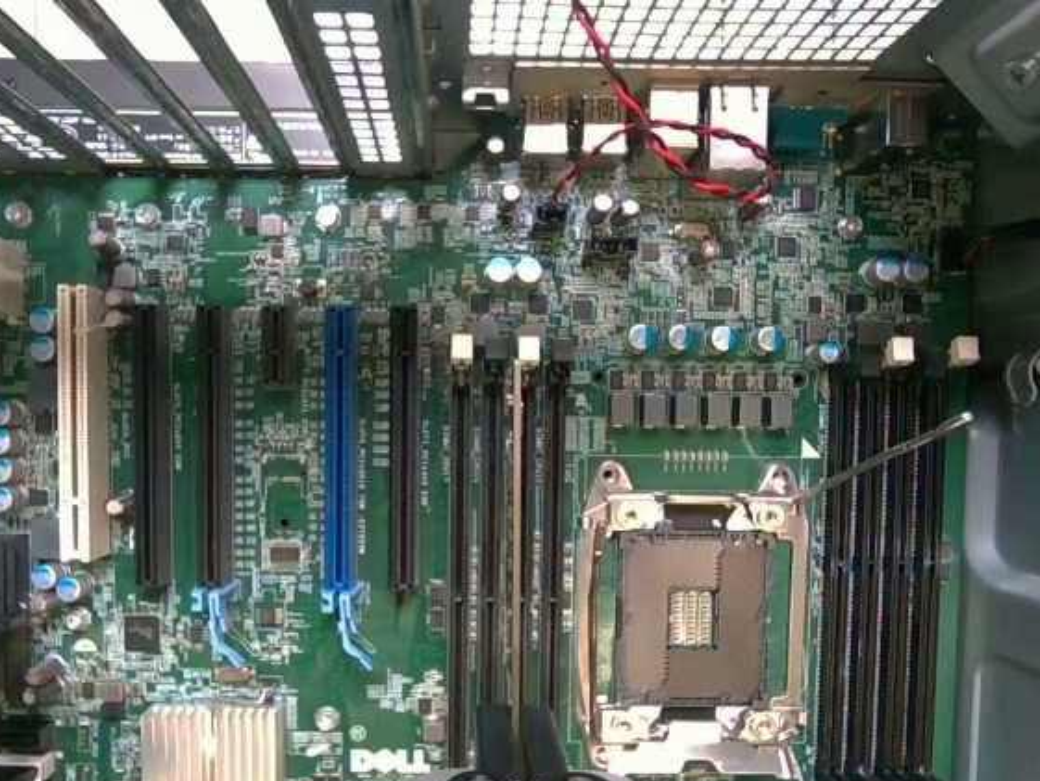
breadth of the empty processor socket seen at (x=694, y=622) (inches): 2
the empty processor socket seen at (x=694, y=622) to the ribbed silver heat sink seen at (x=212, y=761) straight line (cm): 17
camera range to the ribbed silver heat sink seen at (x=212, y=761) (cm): 24
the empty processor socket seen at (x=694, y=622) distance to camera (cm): 24
